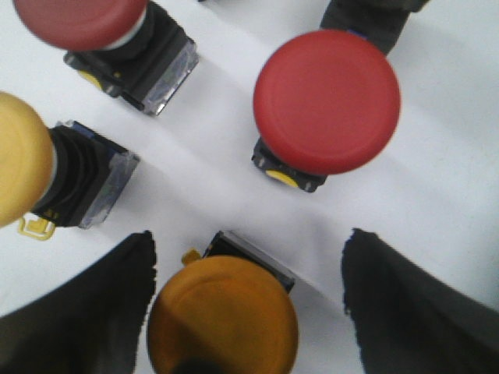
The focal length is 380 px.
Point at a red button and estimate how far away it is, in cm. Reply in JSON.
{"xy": [326, 99], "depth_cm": 9.9}
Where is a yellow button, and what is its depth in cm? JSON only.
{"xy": [222, 312], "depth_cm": 9.4}
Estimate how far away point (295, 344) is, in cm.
9.5
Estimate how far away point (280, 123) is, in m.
0.099
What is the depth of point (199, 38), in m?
0.179
